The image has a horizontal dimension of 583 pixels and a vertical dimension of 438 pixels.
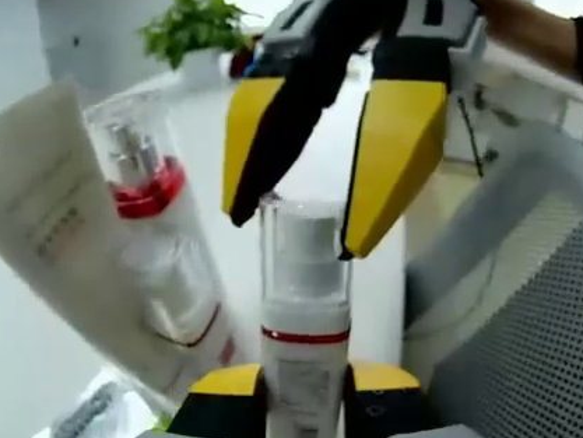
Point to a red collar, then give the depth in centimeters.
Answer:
(146, 193), 11.7 centimeters

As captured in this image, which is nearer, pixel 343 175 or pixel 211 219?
pixel 211 219

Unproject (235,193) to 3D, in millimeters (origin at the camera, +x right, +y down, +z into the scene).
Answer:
(-16, -7, 84)

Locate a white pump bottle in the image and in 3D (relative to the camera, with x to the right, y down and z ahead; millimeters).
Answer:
[305, 354], at (4, 42, 85)

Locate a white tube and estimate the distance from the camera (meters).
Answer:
(48, 214), 0.072 meters

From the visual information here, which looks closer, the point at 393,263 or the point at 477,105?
the point at 393,263

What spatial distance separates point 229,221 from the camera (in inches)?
11.94

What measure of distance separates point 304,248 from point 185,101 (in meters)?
0.795

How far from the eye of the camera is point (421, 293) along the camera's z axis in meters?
0.217

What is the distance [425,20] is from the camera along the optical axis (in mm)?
73

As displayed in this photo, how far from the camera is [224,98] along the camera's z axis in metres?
0.711

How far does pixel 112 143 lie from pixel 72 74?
128.44 inches

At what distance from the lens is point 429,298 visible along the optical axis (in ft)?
0.677

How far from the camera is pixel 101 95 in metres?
2.274

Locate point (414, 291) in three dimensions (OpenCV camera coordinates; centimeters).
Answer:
(10.2, 5.9, 22.5)

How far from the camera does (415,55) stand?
69mm

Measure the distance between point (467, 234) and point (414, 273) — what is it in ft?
0.208

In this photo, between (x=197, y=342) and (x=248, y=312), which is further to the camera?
(x=248, y=312)

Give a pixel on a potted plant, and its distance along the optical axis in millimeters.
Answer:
(195, 21), 714 millimeters

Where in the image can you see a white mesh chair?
(558, 354)

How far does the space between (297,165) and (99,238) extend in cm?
31.2

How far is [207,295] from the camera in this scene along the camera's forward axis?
11.6 cm
